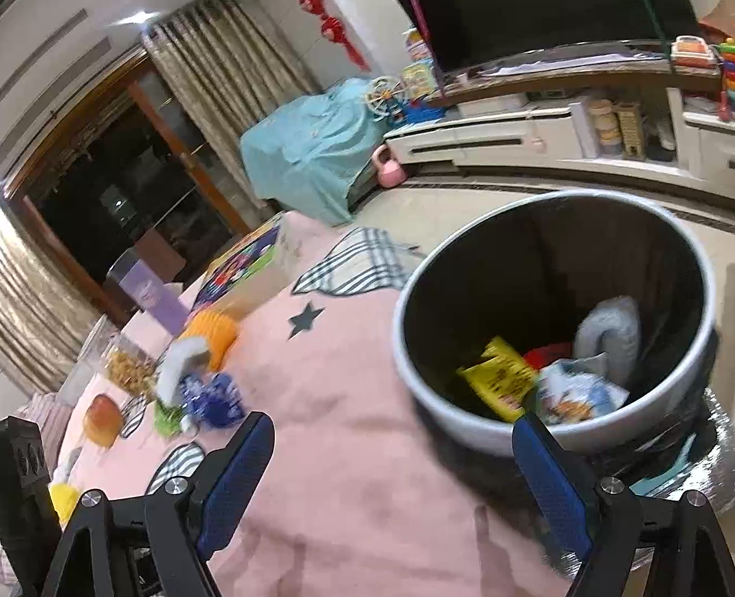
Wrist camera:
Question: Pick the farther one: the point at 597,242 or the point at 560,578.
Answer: point at 597,242

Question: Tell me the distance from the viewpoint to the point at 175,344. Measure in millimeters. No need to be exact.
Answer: 308

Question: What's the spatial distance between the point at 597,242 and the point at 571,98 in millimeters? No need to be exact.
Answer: 1091

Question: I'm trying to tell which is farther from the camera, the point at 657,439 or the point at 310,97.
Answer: point at 310,97

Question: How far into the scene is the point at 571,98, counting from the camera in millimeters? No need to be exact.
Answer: 884

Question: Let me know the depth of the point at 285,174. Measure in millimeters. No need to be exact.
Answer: 2027

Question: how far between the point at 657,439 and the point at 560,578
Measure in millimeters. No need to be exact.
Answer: 83

